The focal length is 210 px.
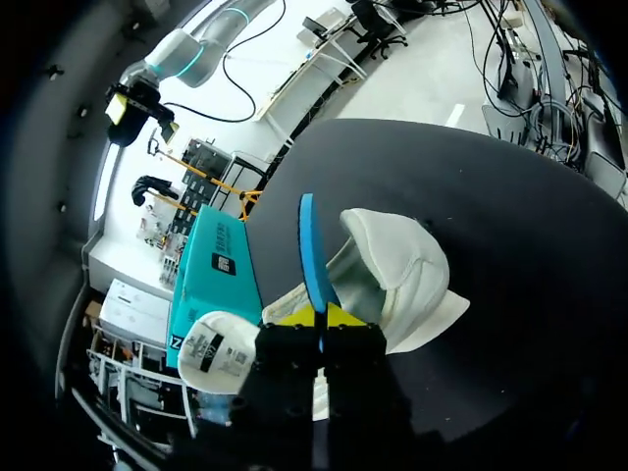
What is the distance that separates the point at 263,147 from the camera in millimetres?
2818

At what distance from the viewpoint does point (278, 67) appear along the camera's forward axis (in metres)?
2.303

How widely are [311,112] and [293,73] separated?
0.816m

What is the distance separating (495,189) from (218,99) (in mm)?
3128

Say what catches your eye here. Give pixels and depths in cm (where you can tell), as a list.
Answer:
- insole [313,256]
- shoe [402,279]: 9.7 cm

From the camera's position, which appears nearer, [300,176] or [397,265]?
[397,265]

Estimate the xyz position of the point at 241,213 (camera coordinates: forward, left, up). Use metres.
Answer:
(3.185, 1.291, 0.248)

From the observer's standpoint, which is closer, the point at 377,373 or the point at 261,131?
the point at 377,373

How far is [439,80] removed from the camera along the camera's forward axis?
1224 millimetres

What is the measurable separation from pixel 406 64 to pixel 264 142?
2233 millimetres

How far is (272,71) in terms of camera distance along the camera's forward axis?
230.2 centimetres

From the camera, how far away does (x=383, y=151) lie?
0.935 feet

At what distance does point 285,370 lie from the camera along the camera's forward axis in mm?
64

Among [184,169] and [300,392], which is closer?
[300,392]

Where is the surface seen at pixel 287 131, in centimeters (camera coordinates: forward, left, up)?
(285.7, 50.3, 146.2)

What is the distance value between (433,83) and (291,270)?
1915 mm

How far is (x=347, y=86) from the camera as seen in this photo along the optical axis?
8.190ft

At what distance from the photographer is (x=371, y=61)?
7.677 ft
